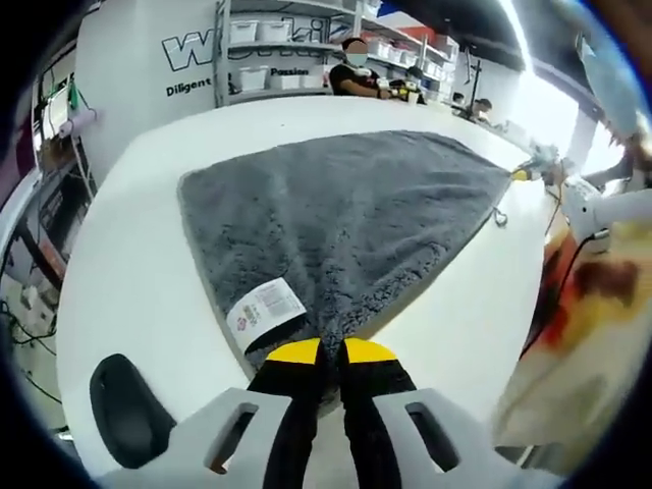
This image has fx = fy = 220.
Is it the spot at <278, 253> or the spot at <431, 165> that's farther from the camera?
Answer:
the spot at <431, 165>
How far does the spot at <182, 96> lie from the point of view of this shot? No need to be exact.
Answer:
1544mm
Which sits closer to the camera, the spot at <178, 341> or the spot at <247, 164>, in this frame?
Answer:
the spot at <178, 341>
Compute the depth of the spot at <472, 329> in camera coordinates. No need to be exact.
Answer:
135mm
